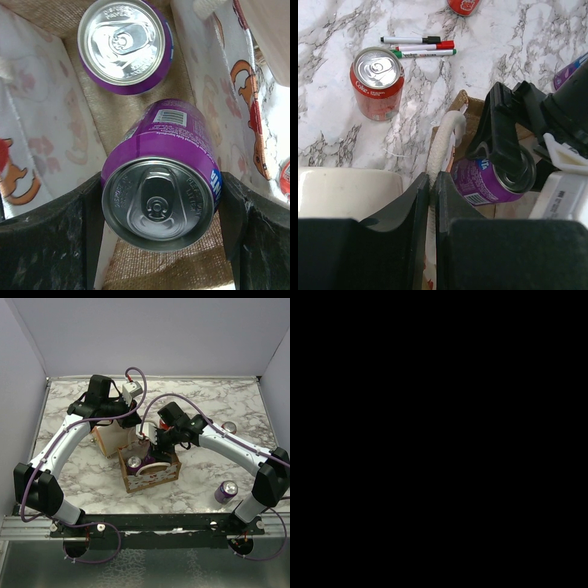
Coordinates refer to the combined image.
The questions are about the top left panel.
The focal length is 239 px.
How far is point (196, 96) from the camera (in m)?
0.256
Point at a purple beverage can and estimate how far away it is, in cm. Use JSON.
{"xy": [167, 139], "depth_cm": 11.2}
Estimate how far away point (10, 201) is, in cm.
12.5
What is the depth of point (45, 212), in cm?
8.2
